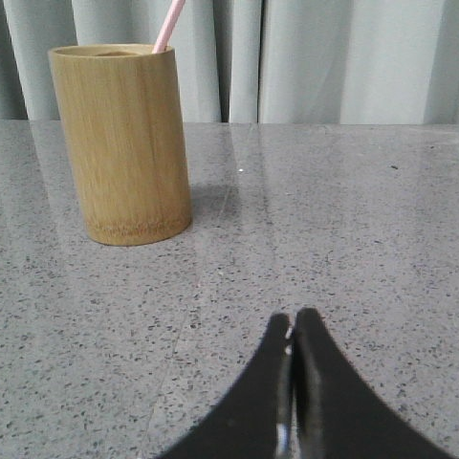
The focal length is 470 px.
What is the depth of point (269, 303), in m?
0.274
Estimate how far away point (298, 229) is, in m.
0.365
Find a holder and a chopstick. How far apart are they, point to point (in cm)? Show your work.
Holder: pixel (123, 143), depth ≈ 30.1 cm
Chopstick: pixel (168, 25), depth ≈ 33.4 cm
Offset across the image ≈ 9.1 cm
Depth offset = 33.4 - 30.1 = 3.3 cm
Straight-line distance = √(offset across the image² + depth offset²) = √(9.1² + 3.3²) = 9.7 cm
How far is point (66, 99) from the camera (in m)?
0.293
